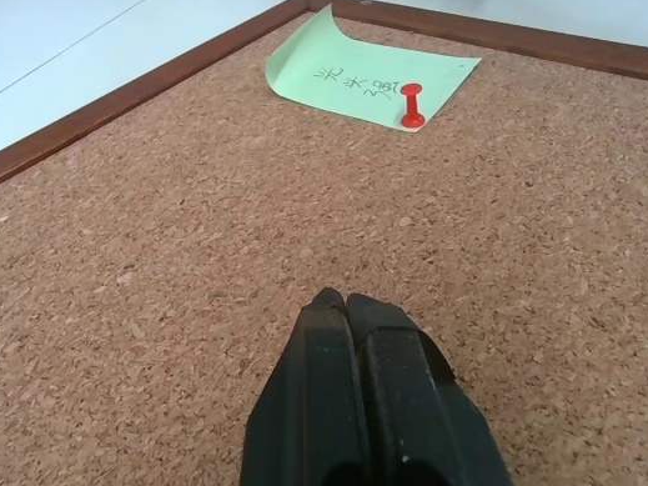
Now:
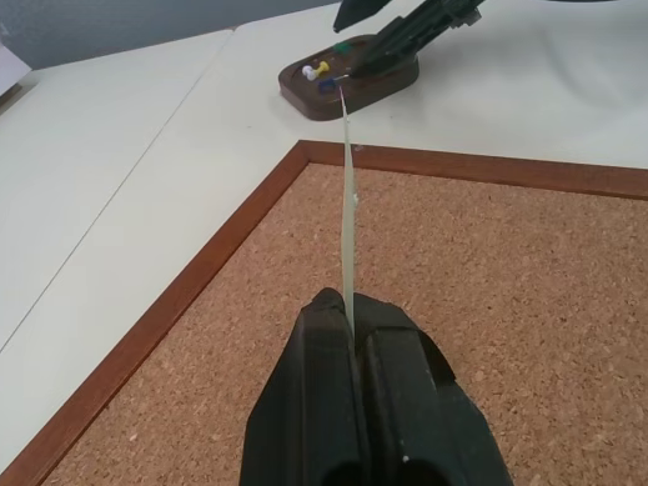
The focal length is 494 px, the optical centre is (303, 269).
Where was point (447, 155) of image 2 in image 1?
[461, 18]
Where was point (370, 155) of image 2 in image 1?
[375, 10]
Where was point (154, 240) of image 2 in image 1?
[122, 67]
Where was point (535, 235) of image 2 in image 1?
[531, 102]
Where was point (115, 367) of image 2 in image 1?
[19, 156]
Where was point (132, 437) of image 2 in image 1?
[6, 220]
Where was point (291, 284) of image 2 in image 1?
[237, 110]
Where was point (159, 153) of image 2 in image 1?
out of view
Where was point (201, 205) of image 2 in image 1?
[184, 44]
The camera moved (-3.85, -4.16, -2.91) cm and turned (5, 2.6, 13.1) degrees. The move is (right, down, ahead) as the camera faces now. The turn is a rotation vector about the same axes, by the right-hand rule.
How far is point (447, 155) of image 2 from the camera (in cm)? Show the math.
In image 1: (461, 18)
Lens distortion: small
With the camera's turn undone = (461, 18) rotated by (-5, -2.6, -13.1) degrees = (378, 47)
Disparity in y = 47 - 155 = -108 px
Pixels from centre = 47 - 269 = -222 px
Depth = (focal length · move down - pixels from centre · move ahead) / disparity = (494 · (-4.16) - (-222) · (-2.91)) / (-108) = (-2055.04 - 646.02) / (-108) = -2701.06 / (-108) = 25.0 cm
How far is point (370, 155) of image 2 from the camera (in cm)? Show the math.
In image 1: (375, 10)
Lens distortion: small
With the camera's turn undone = (375, 10) rotated by (-5, -2.6, -13.1) degrees = (297, 57)
Disparity in y = 57 - 155 = -98 px
Pixels from centre = 57 - 269 = -212 px
Depth = (focal length · move down - pixels from centre · move ahead) / disparity = (494 · (-4.16) - (-212) · (-2.91)) / (-98) = (-2055.04 - 616.92) / (-98) = -2671.96 / (-98) = 27.3 cm
